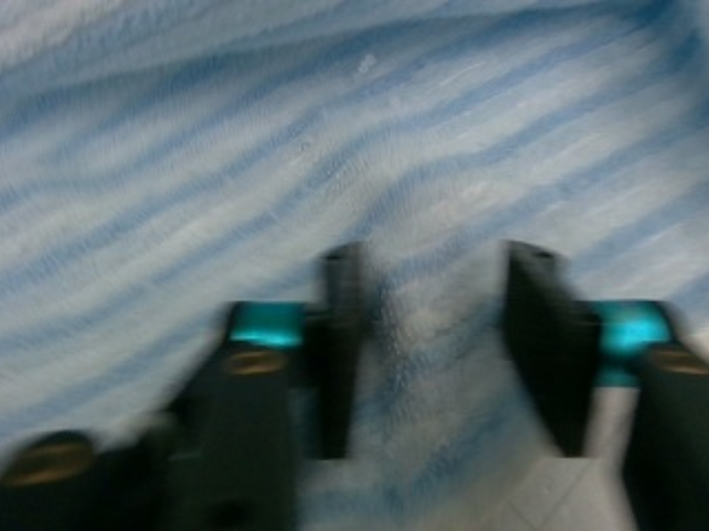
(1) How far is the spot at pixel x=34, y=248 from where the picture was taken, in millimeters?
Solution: roughly 128 mm
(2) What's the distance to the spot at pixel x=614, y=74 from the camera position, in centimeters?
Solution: roughly 13.5 cm
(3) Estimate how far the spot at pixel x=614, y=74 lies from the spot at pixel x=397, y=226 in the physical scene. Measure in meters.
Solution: roughly 0.085 m
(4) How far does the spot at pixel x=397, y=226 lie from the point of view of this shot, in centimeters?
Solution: roughly 10.7 cm
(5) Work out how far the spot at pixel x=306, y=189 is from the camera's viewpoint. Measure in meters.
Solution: roughly 0.128 m
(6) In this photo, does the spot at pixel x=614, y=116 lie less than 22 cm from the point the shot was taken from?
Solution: yep
